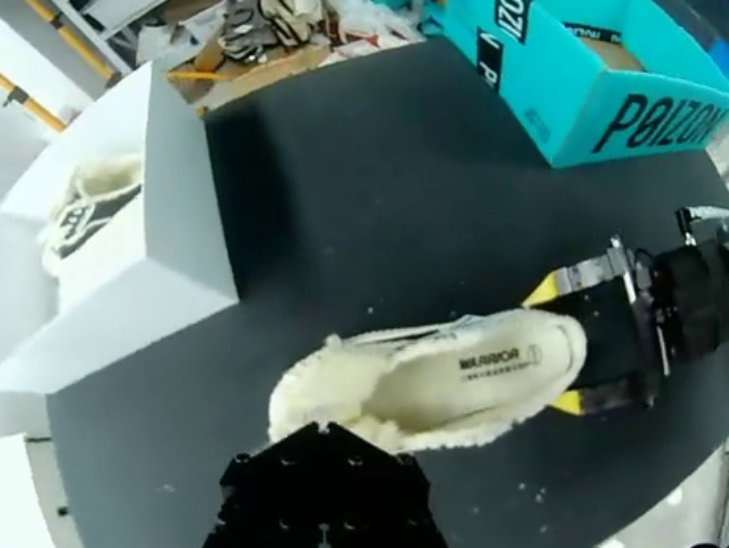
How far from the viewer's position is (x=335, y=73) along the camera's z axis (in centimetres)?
40.4

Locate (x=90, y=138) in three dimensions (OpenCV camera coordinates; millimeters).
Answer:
(-356, -199, 309)

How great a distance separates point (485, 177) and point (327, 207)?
0.559 ft

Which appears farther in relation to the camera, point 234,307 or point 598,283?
point 234,307

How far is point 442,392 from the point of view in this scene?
244mm

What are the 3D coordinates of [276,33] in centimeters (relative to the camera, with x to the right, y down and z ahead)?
(-35.8, -114.2, 123.2)

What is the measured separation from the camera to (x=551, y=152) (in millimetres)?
310

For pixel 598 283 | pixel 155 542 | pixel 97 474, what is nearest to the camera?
pixel 598 283

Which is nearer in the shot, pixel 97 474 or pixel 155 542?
pixel 155 542

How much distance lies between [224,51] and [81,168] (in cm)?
154.1

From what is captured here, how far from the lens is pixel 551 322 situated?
23.9cm

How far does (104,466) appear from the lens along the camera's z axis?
27.5 cm

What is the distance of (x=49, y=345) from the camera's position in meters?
0.204

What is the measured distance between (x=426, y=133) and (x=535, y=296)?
21.4cm

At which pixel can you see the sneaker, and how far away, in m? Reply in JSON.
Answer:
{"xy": [439, 384], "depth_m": 0.246}

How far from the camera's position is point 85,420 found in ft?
0.972

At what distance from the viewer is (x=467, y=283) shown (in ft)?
0.982

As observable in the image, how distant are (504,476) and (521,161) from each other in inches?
12.54
